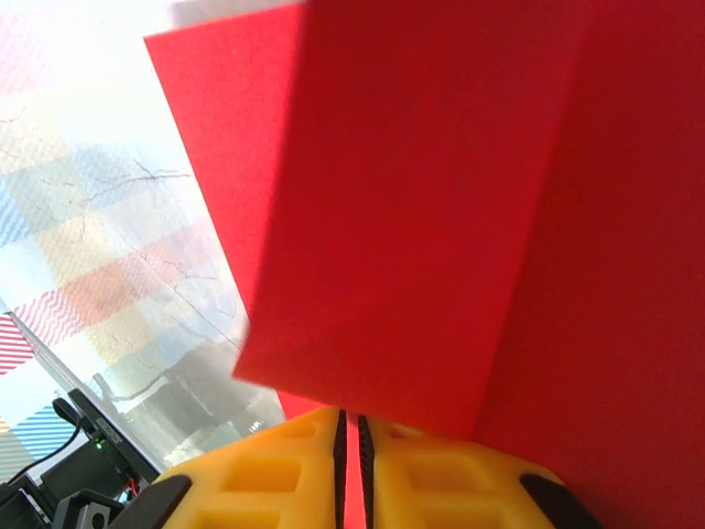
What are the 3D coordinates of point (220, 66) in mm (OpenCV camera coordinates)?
(-19, -29, 63)

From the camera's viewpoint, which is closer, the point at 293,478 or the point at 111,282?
the point at 293,478

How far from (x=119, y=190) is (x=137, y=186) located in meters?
0.01

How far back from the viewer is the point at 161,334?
16.4 centimetres

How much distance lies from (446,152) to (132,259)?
127 millimetres

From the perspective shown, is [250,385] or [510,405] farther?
[250,385]

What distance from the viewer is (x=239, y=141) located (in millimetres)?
69

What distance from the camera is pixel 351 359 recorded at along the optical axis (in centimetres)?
7.6

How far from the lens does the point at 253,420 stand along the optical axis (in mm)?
144

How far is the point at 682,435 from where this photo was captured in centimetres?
4.5

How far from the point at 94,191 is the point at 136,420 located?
23.4cm

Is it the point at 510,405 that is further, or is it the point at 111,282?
the point at 111,282

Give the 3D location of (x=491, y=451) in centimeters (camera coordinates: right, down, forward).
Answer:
(2.3, 3.0, 6.9)

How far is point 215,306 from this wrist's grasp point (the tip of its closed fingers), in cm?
5.1

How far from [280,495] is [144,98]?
80mm

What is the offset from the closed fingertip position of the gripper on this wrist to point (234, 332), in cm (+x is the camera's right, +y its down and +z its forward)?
(-3.2, -1.7, 2.5)

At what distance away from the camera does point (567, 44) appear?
0.120ft

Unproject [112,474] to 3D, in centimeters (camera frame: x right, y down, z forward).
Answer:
(-22.4, 19.9, 41.0)

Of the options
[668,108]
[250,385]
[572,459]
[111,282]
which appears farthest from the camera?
[111,282]

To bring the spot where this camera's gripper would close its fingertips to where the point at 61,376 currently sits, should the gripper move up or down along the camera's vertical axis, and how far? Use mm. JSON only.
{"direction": "down", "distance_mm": 104}

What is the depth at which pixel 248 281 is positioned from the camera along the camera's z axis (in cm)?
8.7

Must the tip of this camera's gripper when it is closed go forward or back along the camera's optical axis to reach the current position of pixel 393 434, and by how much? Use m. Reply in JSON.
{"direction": "back", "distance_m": 0.018}

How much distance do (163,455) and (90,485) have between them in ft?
0.50

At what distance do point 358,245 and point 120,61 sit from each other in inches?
2.64

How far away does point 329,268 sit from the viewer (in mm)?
70

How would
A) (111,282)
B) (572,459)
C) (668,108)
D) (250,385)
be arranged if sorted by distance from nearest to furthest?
1. (668,108)
2. (572,459)
3. (250,385)
4. (111,282)

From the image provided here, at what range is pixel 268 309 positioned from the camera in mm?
84
